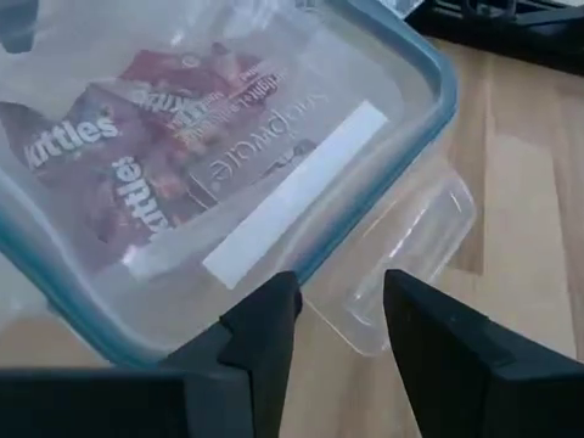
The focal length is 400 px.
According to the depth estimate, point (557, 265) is 199 millimetres from the camera.
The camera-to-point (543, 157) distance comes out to 246 millimetres.
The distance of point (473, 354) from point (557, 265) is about 177 millimetres.
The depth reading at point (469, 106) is 272 millimetres.
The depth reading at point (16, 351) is 161 millimetres.
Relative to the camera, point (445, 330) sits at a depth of 69 millimetres.
